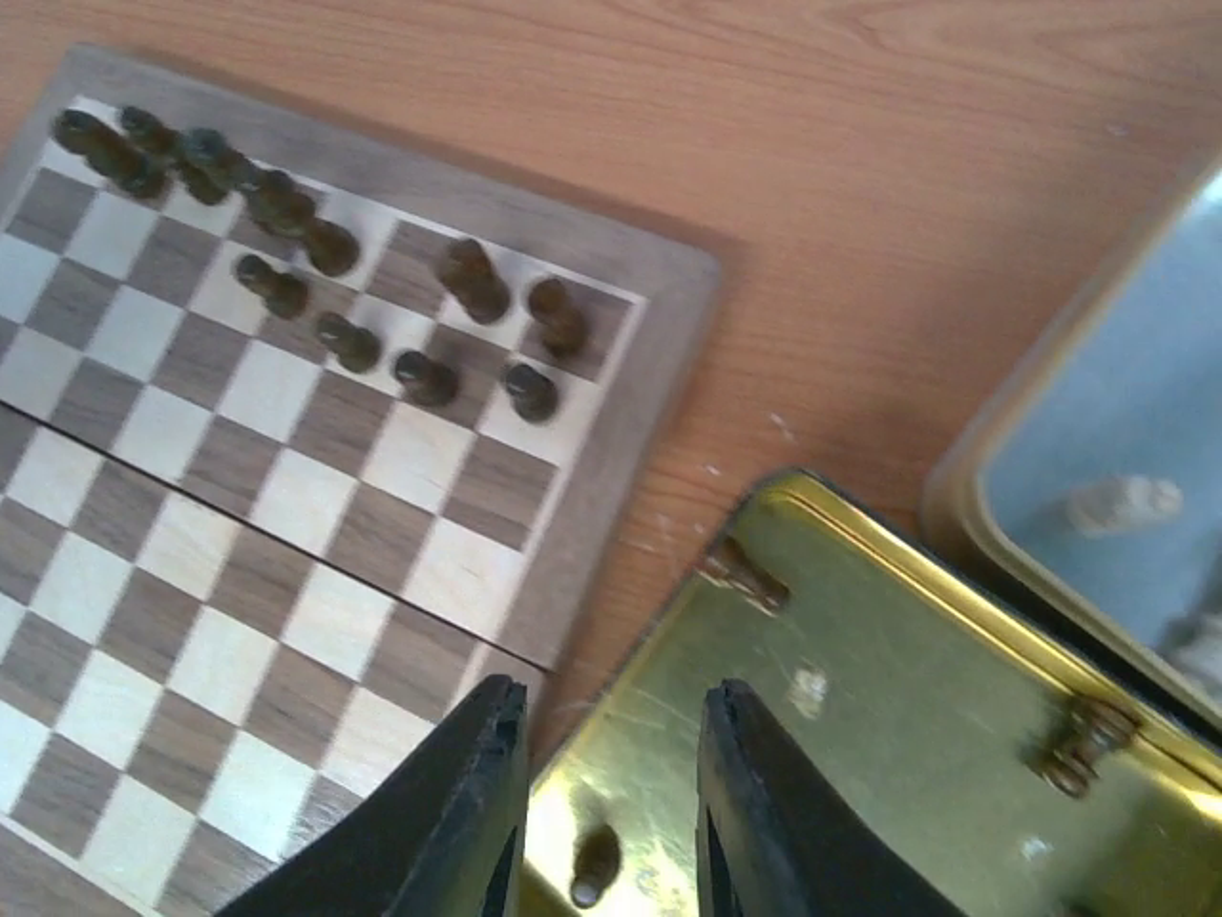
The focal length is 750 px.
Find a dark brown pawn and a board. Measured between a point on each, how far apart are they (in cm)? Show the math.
Dark brown pawn: at (464, 268), depth ≈ 21.9 cm
Board: at (210, 467), depth ≈ 25.7 cm
Gap in the image plane ≈ 11.2 cm
Depth gap = 25.7 - 21.9 = 3.8 cm
Distance = √(gap in the image plane² + depth gap²) = √(11.2² + 3.8²) = 11.8 cm
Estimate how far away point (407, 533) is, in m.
0.242
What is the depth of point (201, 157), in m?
0.229
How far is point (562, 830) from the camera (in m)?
0.238
